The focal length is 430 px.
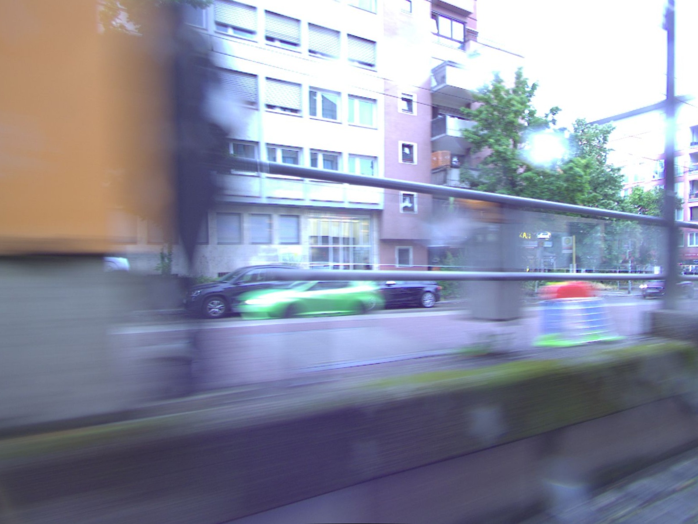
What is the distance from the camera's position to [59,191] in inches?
51.2

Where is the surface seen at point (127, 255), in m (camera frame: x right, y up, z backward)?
(-0.75, 0.02, -1.49)

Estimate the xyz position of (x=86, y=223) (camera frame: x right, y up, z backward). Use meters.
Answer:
(-0.80, 0.11, -1.34)

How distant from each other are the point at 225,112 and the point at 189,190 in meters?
0.49

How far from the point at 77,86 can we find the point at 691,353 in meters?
3.90

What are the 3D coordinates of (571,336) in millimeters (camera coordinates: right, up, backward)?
(1636, -525, -3100)

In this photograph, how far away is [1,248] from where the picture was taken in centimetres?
132

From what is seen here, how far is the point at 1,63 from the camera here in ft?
3.80

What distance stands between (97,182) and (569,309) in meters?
2.90

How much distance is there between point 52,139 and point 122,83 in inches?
14.8

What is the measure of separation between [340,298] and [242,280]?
10769 millimetres

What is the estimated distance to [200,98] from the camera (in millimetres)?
1537

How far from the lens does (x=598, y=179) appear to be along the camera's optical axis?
36.0 m

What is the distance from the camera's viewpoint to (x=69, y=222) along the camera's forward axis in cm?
141

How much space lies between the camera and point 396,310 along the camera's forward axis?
4.62 m

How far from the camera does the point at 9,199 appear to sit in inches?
47.8

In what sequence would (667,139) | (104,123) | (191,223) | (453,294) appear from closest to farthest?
(104,123)
(191,223)
(453,294)
(667,139)

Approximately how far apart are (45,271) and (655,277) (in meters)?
3.95

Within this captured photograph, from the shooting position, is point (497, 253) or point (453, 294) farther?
point (453, 294)

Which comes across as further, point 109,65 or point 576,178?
point 576,178

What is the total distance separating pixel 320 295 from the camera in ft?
39.5

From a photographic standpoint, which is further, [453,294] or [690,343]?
[690,343]

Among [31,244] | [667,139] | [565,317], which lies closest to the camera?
[31,244]
